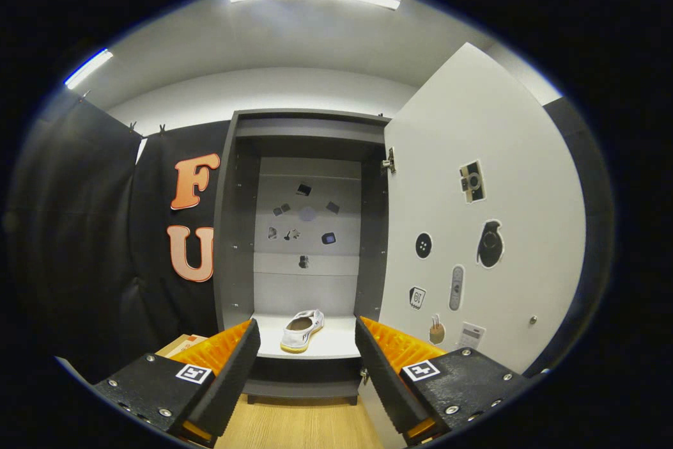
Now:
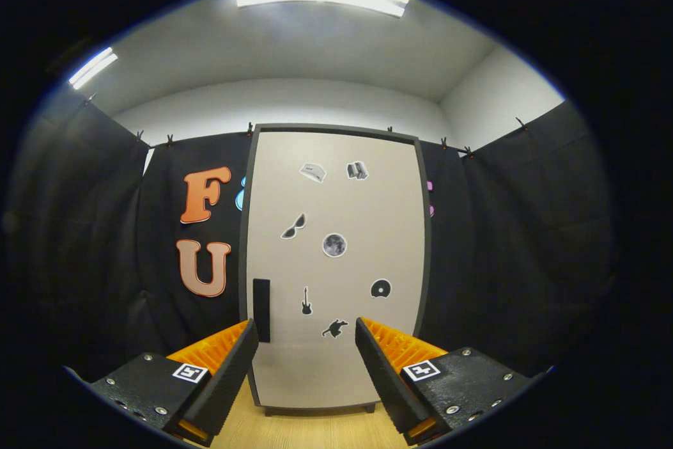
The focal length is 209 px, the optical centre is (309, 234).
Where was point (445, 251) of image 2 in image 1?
hidden
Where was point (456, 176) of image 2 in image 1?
hidden
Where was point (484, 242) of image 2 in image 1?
hidden
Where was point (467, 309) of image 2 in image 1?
hidden
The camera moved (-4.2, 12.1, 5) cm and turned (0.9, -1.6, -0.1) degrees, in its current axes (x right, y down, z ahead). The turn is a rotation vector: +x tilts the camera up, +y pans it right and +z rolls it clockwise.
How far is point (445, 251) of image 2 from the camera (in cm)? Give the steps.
In image 1: hidden, so can't triangulate
Depth by eye: about 76.1 cm
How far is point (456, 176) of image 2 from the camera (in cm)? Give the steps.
In image 1: hidden, so can't triangulate
Depth by eye: about 77.9 cm
